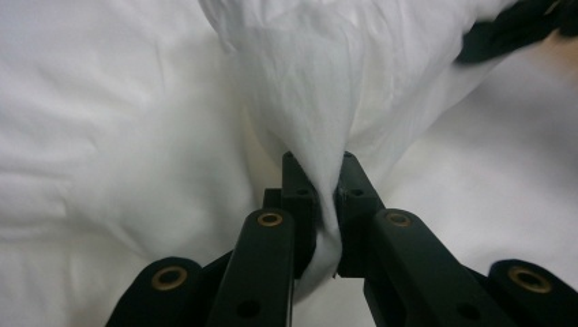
Let me check the distance from point (x=537, y=105) to point (x=78, y=106).
A) 0.345m
B) 0.197m
C) 0.113m
D) 0.065m
A)

What's the z-distance of point (x=413, y=203) from the camera?
A) 0.109m
B) 0.183m
B)

Point (x=138, y=15) is how far from the camera?
A) 0.442m
B) 1.558m
C) 0.830m
D) 0.236m
D)

How far does the camera sit from point (x=537, y=105)?
A) 0.243m
B) 0.129m
A)

Quick one: depth of point (x=78, y=106)?
A) 1.735m
B) 0.187m
C) 0.825m
D) 0.393m
B)

depth of point (x=2, y=190)
A) 0.219m
B) 0.156m
C) 0.111m
B)

Work out how far point (x=201, y=274) is from the camera's viewpoint.
A) 0.020m
B) 0.059m
C) 0.034m
D) 0.103m
B)

